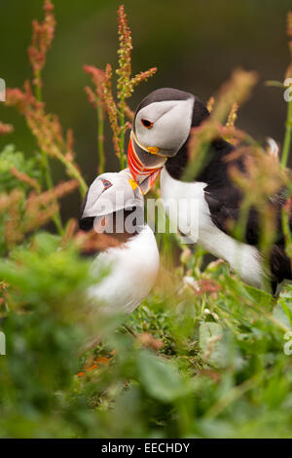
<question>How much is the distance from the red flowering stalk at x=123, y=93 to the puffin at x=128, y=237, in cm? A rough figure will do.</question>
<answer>Approximately 14 centimeters.</answer>
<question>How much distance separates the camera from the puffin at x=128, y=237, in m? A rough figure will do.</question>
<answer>That's 0.89 meters.</answer>
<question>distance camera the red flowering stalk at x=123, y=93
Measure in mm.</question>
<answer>Roughly 938 millimeters.</answer>
